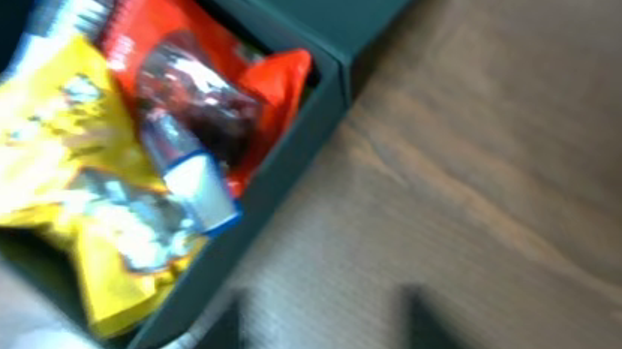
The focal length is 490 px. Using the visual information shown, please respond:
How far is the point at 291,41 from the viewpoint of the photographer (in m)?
0.254

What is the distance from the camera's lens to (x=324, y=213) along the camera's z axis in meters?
0.312

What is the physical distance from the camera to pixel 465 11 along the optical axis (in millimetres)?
318

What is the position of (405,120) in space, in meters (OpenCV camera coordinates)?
(0.061, -0.035, 0.314)

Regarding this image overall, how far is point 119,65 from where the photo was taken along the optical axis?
0.266 meters

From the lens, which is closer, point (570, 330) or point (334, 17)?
point (334, 17)

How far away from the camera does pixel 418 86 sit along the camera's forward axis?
31.5 centimetres

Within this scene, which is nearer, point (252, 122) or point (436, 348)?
point (436, 348)

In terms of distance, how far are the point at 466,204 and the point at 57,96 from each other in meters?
0.242

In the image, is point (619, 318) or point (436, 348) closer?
point (436, 348)

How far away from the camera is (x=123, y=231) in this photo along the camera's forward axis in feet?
0.864

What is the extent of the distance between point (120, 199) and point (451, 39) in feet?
0.745

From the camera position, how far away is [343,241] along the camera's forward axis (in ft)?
1.013

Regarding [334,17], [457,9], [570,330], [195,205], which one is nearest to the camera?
[195,205]

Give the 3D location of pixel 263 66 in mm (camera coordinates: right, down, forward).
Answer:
(-26, -60, 267)

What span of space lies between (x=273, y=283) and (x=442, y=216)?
0.114 m

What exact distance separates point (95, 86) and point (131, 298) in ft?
0.375

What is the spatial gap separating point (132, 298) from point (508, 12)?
0.947 ft

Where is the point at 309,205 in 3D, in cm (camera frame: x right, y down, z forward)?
(-0.1, 2.0, 31.4)

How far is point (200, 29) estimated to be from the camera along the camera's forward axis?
266 mm

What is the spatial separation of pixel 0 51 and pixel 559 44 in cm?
35.6

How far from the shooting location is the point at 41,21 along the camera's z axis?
258 millimetres

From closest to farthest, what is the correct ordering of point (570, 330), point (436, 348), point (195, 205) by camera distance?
1. point (436, 348)
2. point (195, 205)
3. point (570, 330)
